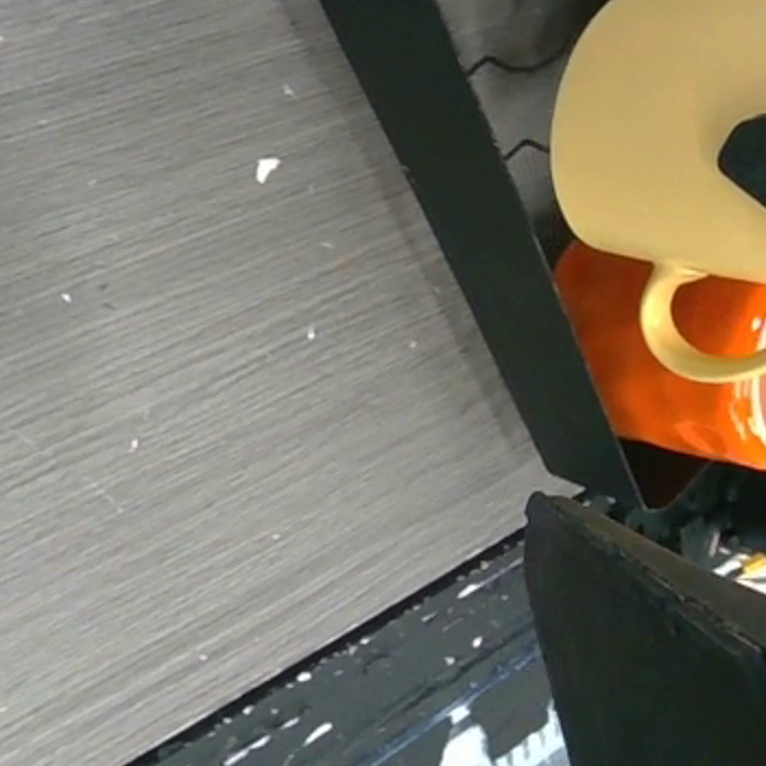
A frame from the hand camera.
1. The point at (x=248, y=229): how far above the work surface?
It's 0.0 centimeters up.
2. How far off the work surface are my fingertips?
I'd estimate 16.4 centimeters.
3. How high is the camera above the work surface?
The camera is at 28.6 centimeters.
